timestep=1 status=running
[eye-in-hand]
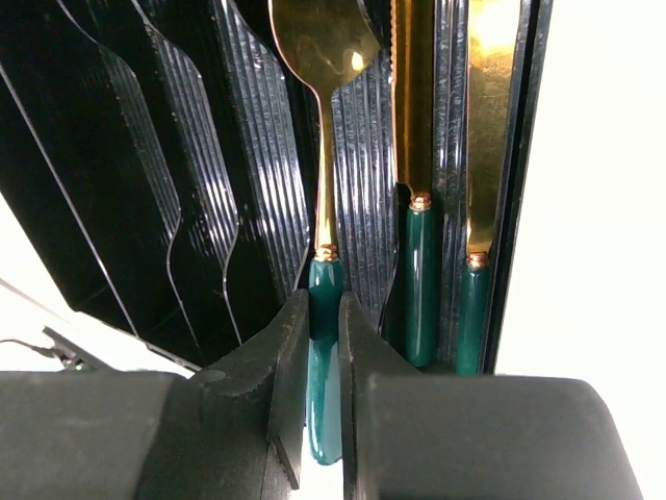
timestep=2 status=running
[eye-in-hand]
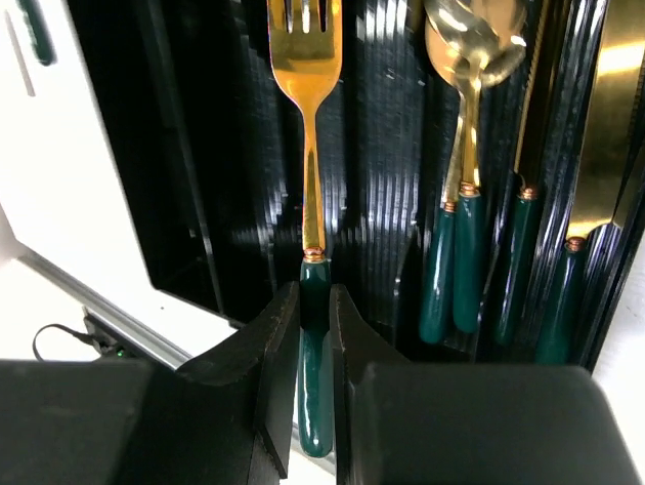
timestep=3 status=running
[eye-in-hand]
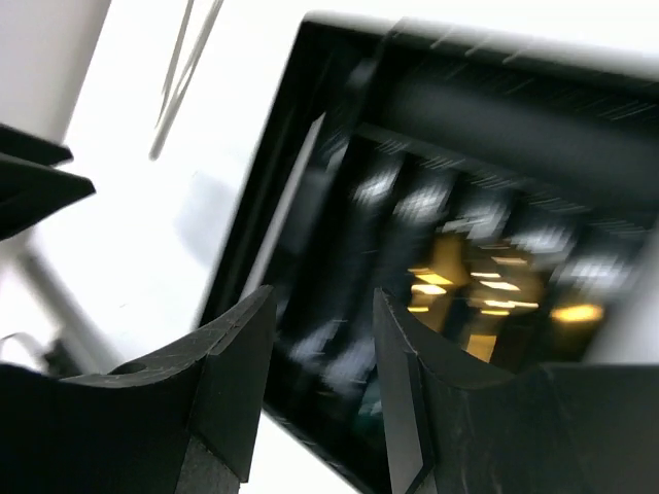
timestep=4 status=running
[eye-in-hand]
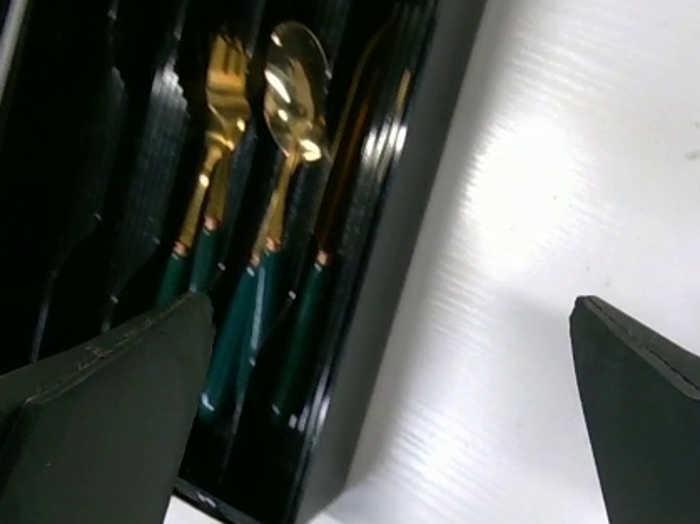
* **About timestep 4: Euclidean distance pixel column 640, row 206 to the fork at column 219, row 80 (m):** 0.20
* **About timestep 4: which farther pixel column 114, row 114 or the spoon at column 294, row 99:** pixel column 114, row 114
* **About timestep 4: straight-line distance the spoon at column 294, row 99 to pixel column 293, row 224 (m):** 0.06
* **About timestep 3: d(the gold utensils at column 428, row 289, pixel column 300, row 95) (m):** 0.21
